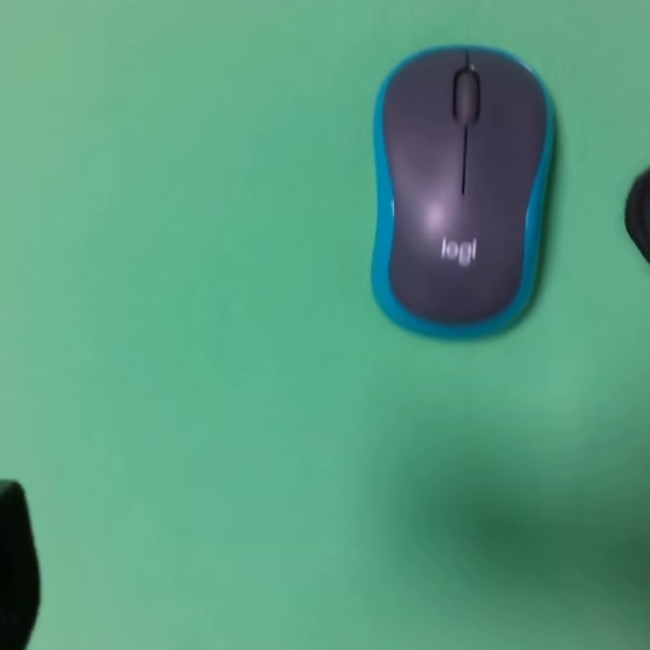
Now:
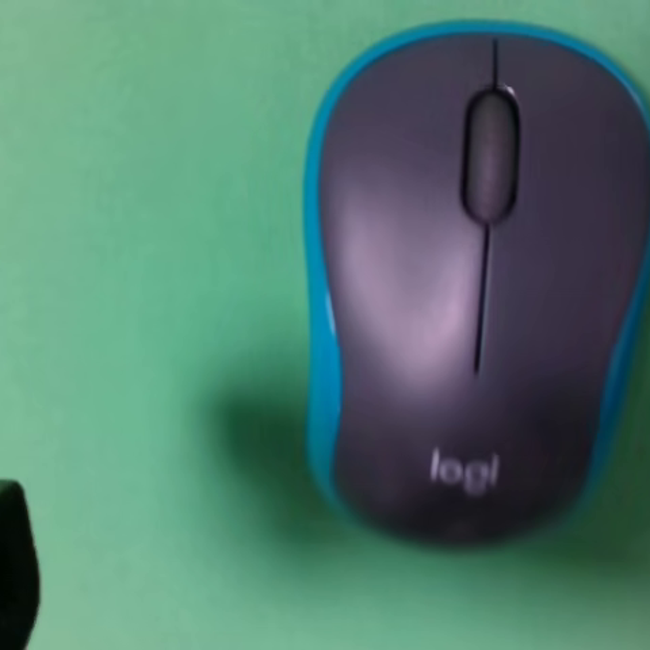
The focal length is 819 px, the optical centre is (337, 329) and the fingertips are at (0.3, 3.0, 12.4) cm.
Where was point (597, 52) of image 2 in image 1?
[516, 57]
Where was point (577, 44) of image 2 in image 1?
[506, 53]
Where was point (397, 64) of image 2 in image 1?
[423, 61]
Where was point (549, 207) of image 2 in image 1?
[497, 121]
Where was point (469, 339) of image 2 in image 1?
[459, 179]
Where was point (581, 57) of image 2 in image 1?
[508, 58]
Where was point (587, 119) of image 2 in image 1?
[515, 84]
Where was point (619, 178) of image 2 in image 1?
[532, 110]
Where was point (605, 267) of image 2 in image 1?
[527, 150]
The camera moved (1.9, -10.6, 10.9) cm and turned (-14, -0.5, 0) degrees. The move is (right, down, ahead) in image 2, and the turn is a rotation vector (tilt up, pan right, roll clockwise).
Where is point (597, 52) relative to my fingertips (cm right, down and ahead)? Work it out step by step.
Match in image 1: (516, 57)
Lens distortion: small
Without the rotation = (516, 57) rotated by (14, 0.5, 0) degrees = (546, -191)
Disparity in y = -191 - 52 = -243 px
Pixels from centre = -191 - 329 = -520 px
Depth = (focal length * move down - pixels from centre * move ahead) / disparity = (819 * (-10.6) - (-520) * 10.9) / (-243) = (-8681.4 - (-5668)) / (-243) = -3013.4 / (-243) = 12.4 cm
Right of the camera = (x - centre x) * depth / focal length = (597 - 337) * 12.4 / 819 = 3.9 cm
Down from the camera = (y - centre y) * depth / focal length = (52 - 329) * 12.4 / 819 = -4.2 cm
Offset = (right, down, depth) - fingertips = (3.9, -4.2, 12.4) - (0.3, 3.0, 12.4) = (3.6, -7.2, 0.0) cm
Between the fingers? no
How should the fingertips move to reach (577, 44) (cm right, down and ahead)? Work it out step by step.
Match in image 1: (506, 53)
Lens distortion: small
Without the rotation = (506, 53) rotated by (14, 0.5, 0) degrees = (535, -196)
Disparity in y = -196 - 44 = -240 px
Pixels from centre = -196 - 329 = -525 px
Depth = (focal length * move down - pixels from centre * move ahead) / disparity = (819 * (-10.6) - (-525) * 10.9) / (-240) = (-8681.4 - (-5722.5)) / (-240) = -2958.9 / (-240) = 12.3 cm
Right of the camera = (x - centre x) * depth / focal length = (577 - 337) * 12.3 / 819 = 3.6 cm
Down from the camera = (y - centre y) * depth / focal length = (44 - 329) * 12.3 / 819 = -4.3 cm
Offset = (right, down, depth) - fingertips = (3.6, -4.3, 12.3) - (0.3, 3.0, 12.4) = (3.3, -7.3, -0.1) cm
Between the fingers? no
